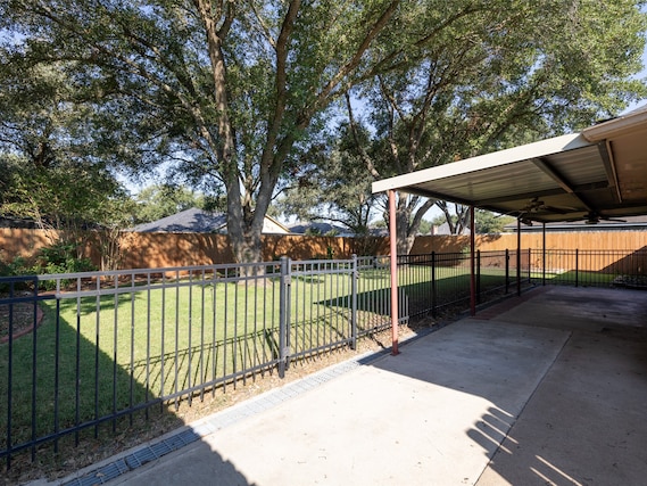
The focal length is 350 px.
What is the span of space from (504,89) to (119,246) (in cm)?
1559

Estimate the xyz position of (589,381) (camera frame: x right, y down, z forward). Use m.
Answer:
(3.05, 1.59, 4.10)

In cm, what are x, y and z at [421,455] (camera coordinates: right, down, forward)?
(74, 161, 268)

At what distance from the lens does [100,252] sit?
41.7 ft

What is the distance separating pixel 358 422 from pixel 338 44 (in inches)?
343

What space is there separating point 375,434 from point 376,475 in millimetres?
519

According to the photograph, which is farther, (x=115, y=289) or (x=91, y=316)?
(x=91, y=316)

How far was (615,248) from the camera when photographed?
54.4ft

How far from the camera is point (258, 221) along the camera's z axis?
36.4ft

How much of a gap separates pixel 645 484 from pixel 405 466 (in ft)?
5.12

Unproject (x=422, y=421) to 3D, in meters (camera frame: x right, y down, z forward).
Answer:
(0.88, 1.60, 3.18)

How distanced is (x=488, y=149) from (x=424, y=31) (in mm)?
6514

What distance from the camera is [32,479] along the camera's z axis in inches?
92.2

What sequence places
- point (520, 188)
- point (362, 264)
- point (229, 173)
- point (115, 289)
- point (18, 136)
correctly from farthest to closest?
point (18, 136) > point (229, 173) > point (520, 188) > point (362, 264) > point (115, 289)

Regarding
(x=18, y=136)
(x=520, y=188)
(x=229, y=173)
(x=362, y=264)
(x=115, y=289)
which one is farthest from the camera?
(x=18, y=136)

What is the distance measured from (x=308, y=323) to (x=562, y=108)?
12.6 m

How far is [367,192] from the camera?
77.1 ft

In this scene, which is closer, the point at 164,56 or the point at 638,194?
the point at 638,194

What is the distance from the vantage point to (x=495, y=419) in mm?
3229

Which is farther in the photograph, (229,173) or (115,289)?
(229,173)

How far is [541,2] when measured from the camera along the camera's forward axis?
8.68 m

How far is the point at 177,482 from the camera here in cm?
235

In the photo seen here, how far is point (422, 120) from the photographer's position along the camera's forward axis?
599 inches
